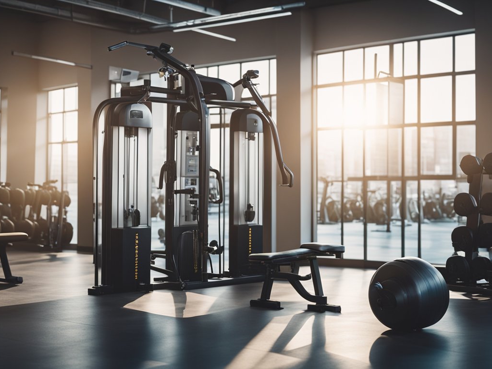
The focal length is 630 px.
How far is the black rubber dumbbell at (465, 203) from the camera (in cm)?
711.7
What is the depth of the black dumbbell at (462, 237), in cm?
698.0
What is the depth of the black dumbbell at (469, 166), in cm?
720.3
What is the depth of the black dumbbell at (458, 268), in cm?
693.8
